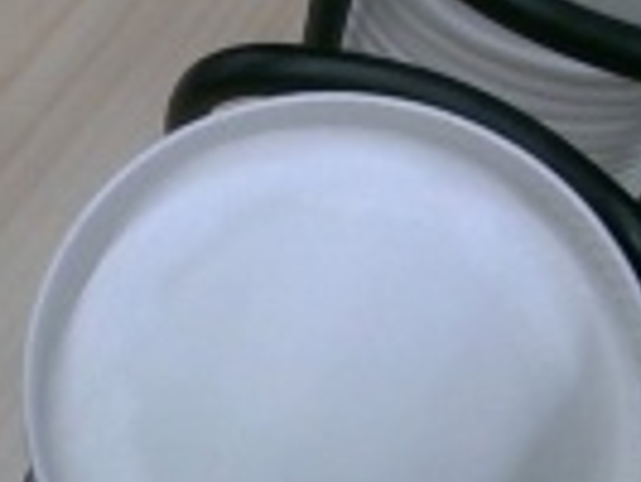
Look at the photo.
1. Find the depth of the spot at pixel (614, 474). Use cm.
The camera is 8.7 centimeters from the spot at pixel (614, 474).
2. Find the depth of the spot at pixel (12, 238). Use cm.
The camera is 25.2 centimeters from the spot at pixel (12, 238).
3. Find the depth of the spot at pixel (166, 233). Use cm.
The camera is 8.9 centimeters from the spot at pixel (166, 233).
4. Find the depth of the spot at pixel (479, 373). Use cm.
The camera is 9.6 centimeters from the spot at pixel (479, 373).
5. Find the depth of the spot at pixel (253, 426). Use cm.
The camera is 9.2 centimeters from the spot at pixel (253, 426).
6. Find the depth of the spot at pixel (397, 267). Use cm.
The camera is 8.1 centimeters from the spot at pixel (397, 267).
